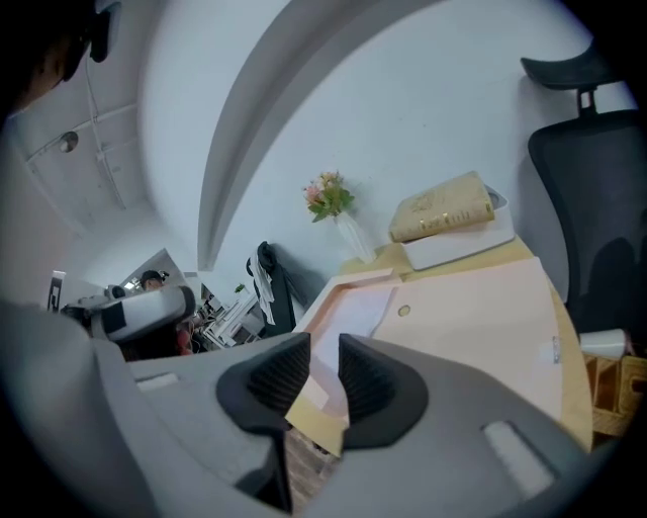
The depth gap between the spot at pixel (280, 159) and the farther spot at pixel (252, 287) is 102.8 centimetres.
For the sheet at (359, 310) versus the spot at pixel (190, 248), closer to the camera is the sheet at (359, 310).
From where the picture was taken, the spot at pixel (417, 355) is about 6.9 centimetres away.
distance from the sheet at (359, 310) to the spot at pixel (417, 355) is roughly 34.3 centimetres
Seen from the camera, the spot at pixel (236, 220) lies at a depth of 95.7 centimetres.
